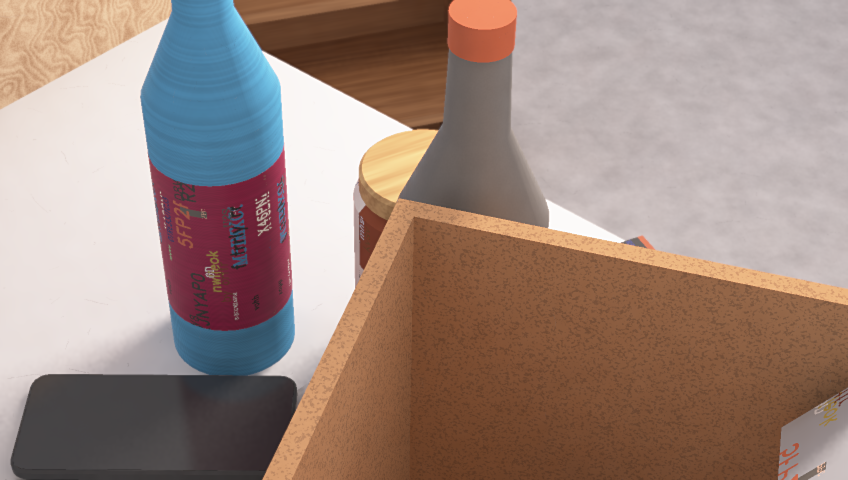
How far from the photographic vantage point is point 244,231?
2.609ft

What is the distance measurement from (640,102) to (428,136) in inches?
65.10

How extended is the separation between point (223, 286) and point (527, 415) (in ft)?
0.69

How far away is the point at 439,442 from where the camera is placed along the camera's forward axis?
73.9 cm

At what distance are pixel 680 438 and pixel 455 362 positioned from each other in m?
0.11

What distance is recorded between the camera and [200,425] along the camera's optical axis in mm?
826

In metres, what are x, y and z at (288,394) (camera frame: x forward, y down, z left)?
(0.846, 0.092, 0.080)

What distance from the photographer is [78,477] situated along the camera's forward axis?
802 millimetres

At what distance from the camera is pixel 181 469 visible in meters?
0.80

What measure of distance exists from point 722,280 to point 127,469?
36.6cm

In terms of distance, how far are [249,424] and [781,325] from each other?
0.34 metres

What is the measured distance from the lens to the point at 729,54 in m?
2.54

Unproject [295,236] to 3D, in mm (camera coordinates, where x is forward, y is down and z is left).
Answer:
(967, -2, 87)

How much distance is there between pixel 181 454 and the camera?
0.81 m

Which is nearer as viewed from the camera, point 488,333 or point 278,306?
point 488,333

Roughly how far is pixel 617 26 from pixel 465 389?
1.98 metres

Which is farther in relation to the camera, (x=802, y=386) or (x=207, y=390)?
(x=207, y=390)

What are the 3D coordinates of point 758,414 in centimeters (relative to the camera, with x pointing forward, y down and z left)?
(66.1, 8.1, -15.5)

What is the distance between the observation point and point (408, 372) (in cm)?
70.5

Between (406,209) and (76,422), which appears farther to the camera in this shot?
(76,422)

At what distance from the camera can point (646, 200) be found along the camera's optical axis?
7.302 feet
